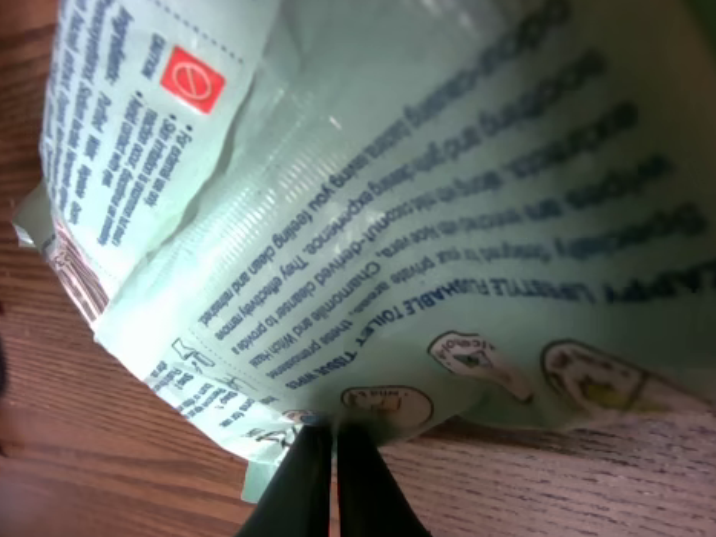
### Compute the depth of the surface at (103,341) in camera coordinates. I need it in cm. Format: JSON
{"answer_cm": 9.3}

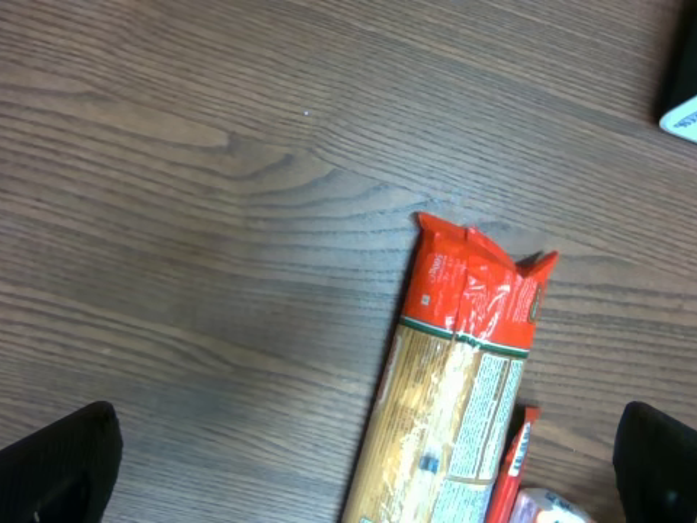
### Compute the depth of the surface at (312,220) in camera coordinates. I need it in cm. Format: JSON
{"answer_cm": 29.5}

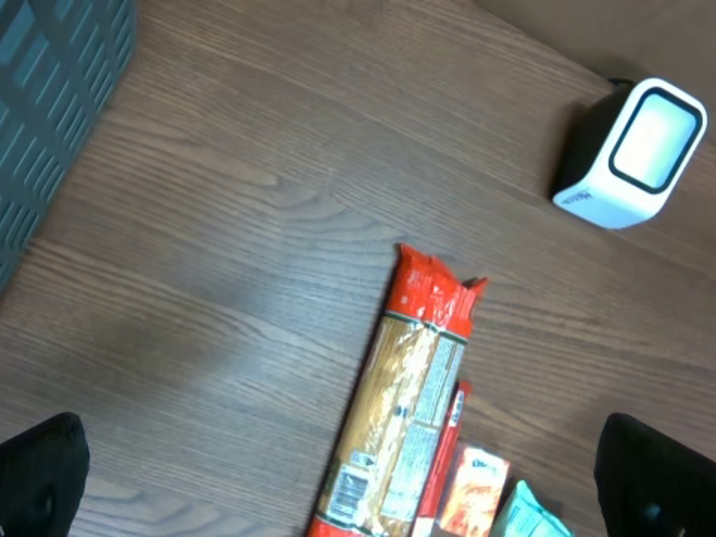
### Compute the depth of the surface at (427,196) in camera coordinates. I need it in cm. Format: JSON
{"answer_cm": 47.2}

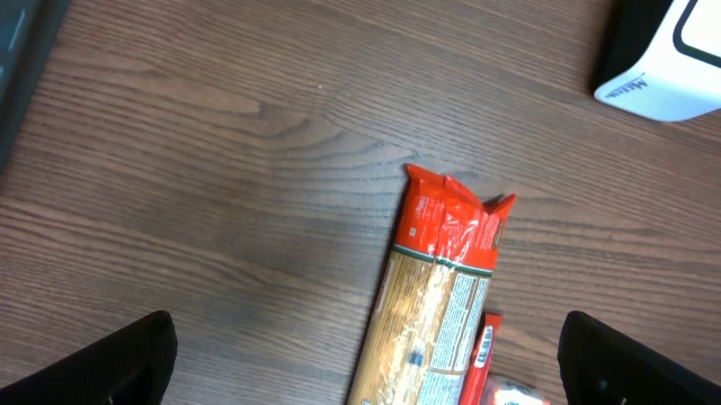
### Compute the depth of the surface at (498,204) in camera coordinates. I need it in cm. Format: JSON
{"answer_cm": 31.4}

